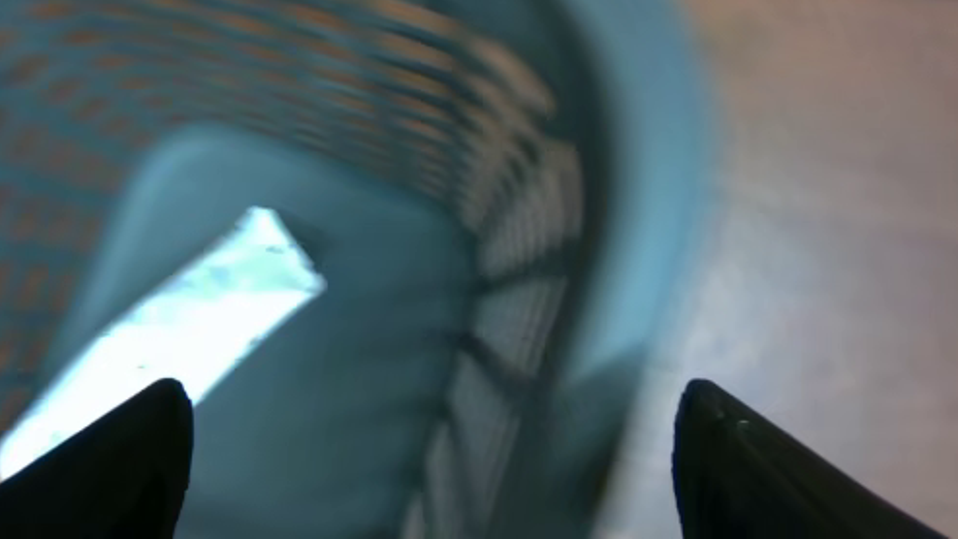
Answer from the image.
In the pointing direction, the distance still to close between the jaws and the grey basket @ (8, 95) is 9 inches.
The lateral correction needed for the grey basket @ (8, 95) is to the left.
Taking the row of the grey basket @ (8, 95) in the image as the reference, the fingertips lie below it.
